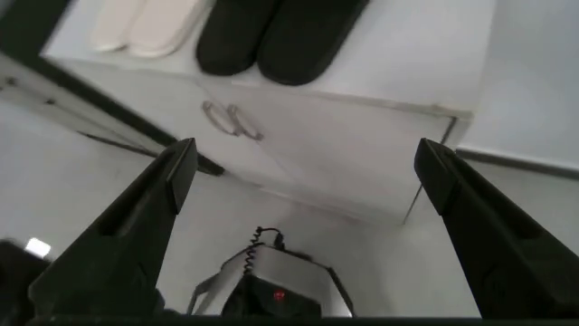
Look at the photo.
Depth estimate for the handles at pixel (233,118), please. approximately 48.5 cm
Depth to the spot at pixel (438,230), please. approximately 80.3 cm
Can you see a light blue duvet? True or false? false
